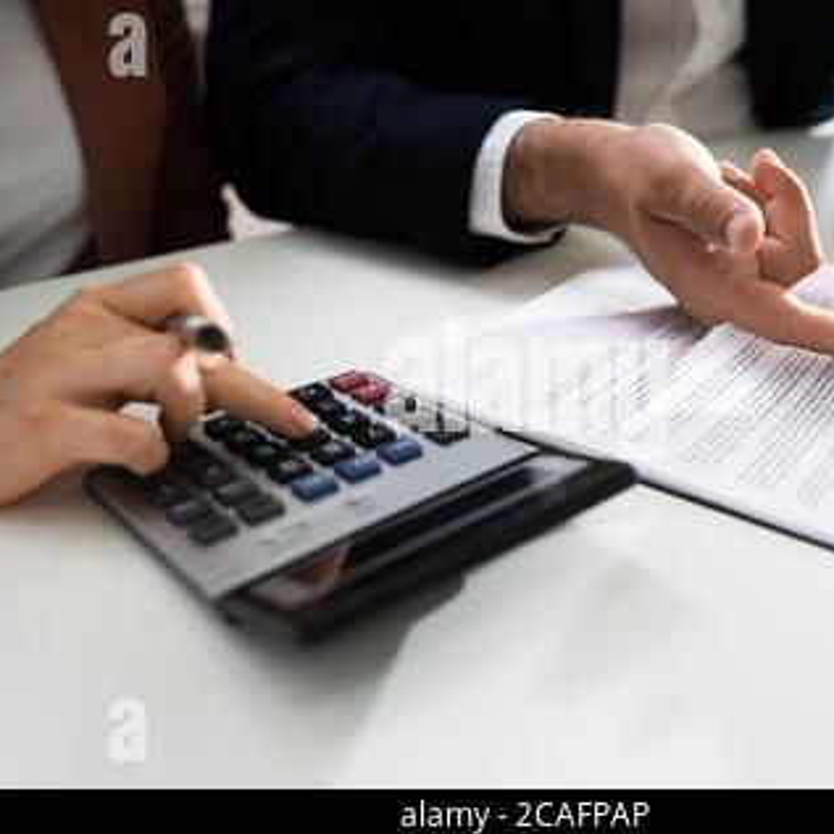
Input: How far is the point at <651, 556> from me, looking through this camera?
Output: It's about 56.3cm away.
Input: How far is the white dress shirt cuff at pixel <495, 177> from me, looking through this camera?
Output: It's about 79.2cm away.
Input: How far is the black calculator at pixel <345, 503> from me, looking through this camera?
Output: It's about 55.9cm away.
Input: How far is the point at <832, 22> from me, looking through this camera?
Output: It's about 101.9cm away.
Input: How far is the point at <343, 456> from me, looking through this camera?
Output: It's about 58.3cm away.
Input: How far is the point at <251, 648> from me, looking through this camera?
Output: It's about 53.0cm away.
